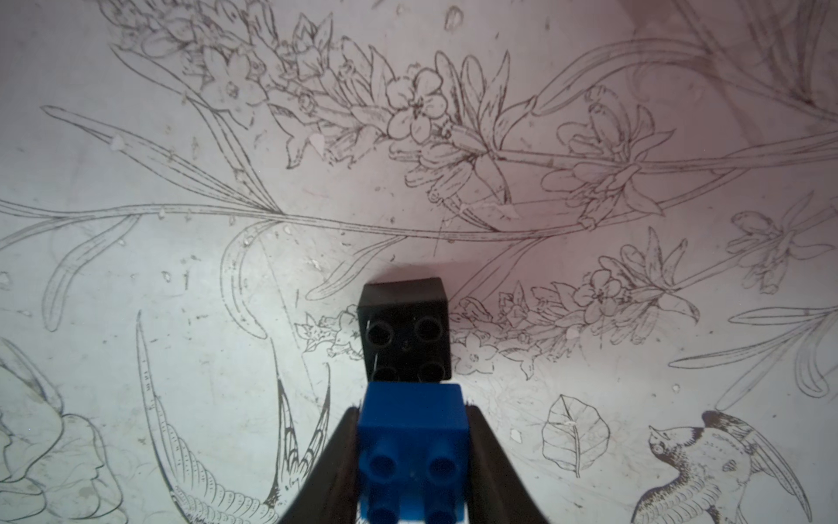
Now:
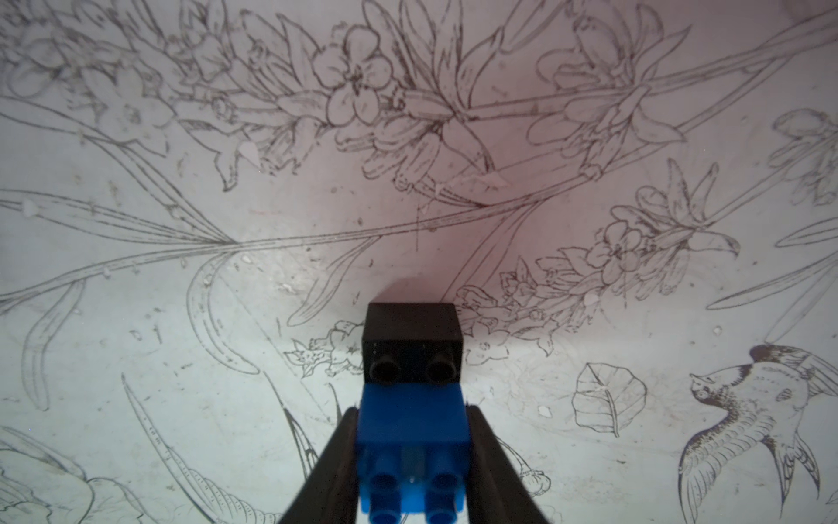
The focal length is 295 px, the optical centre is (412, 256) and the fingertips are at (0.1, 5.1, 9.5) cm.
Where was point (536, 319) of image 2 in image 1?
[523, 342]
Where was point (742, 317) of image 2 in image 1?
[697, 380]
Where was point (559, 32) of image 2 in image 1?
[578, 110]
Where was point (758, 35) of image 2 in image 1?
[724, 148]
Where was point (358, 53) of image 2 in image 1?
[423, 88]
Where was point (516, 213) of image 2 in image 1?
[522, 243]
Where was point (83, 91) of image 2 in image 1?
[199, 63]
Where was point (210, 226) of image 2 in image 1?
[265, 195]
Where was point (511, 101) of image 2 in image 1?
[533, 152]
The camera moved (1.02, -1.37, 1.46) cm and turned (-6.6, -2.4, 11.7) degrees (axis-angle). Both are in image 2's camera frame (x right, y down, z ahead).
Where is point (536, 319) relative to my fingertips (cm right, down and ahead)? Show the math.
Match in image 1: (523, 342)
Lens distortion: small
With the camera's turn undone = (523, 342) rotated by (6.6, 2.4, -11.7) degrees = (546, 282)
Parallax in y = 282 − 319 = -37 px
Pixels from centre = 282 − 256 = 26 px
Depth = (focal length × move down − pixels from centre × move ahead) / parallax = (295 × (-1.37) − 26 × 1.46) / (-37) = (-404.15 − 37.96) / (-37) = -442.11 / (-37) = 11.9 cm
Right of the camera = (x − centre x) × depth / focal length = (536 − 412) × 11.9 / 295 = 5.0 cm
Down from the camera = (y − centre y) × depth / focal length = (319 − 256) × 11.9 / 295 = 2.5 cm
From the fingertips = (right, down, depth) − fingertips = (5.0, 2.5, 11.9) − (0.1, 5.1, 9.5) = (4.9, -2.6, 2.4) cm
Between the fingers? no
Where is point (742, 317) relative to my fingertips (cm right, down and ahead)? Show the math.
Match in image 1: (697, 380)
Lens distortion: small, but non-square pixels can throw off triangulation
Estimated depth ≈ 11.9 cm
Right of the camera ≈ 13.4 cm
Down from the camera ≈ 2.3 cm
From the fingertips = (right, down, depth) − fingertips = (13.4, 2.3, 11.9) − (0.1, 5.1, 9.5) = (13.3, -2.8, 2.4) cm
Between the fingers? no
